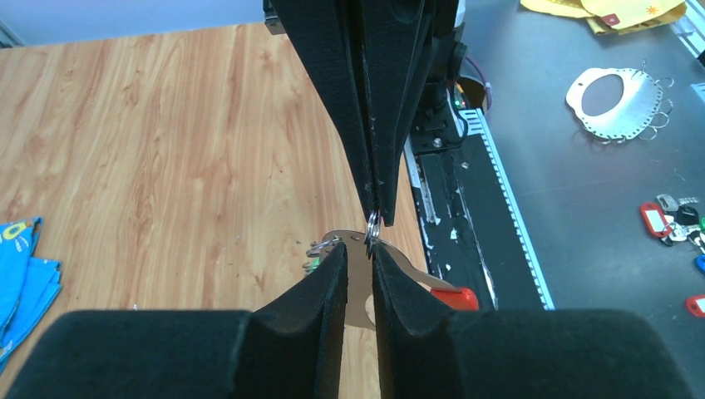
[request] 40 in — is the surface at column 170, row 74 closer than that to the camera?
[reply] Yep.
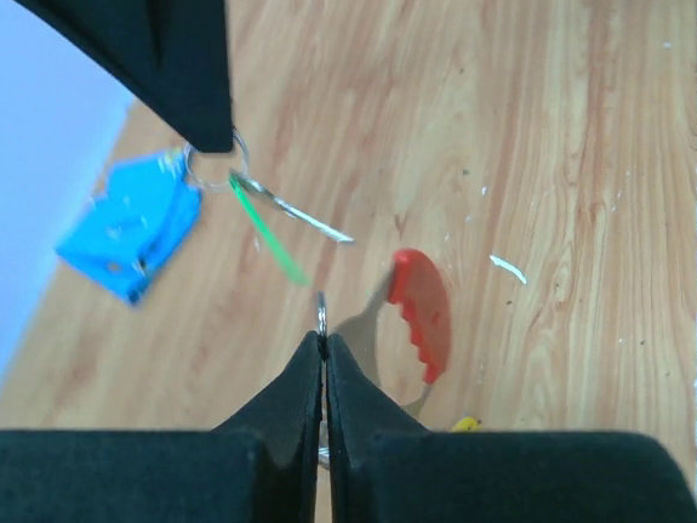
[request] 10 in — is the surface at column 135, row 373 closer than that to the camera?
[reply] Nope.
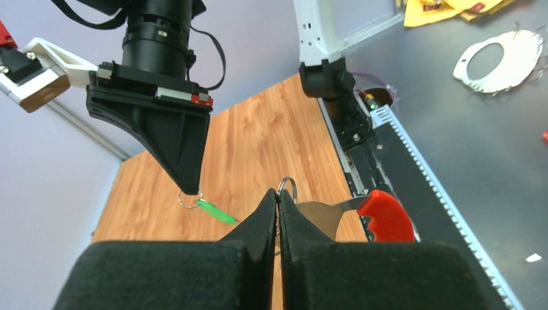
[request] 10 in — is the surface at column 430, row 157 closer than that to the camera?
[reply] Nope.
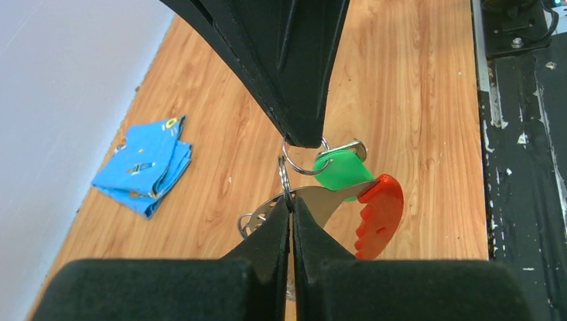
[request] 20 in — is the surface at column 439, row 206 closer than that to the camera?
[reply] Yep.
